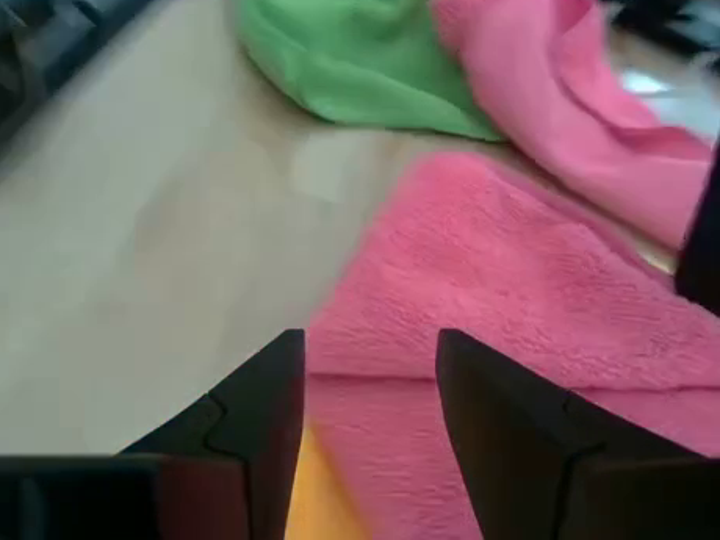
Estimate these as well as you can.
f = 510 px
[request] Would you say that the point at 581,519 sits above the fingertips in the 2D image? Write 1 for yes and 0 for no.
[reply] 0
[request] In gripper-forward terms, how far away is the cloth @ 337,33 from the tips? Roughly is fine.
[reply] Approximately 8 in
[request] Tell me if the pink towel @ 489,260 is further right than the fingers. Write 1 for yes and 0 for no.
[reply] 1
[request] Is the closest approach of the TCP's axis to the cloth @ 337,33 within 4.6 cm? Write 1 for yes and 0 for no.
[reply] 0
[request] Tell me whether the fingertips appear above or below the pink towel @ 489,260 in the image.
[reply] Below
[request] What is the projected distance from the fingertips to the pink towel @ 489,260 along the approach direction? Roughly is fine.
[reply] Approximately 3 in
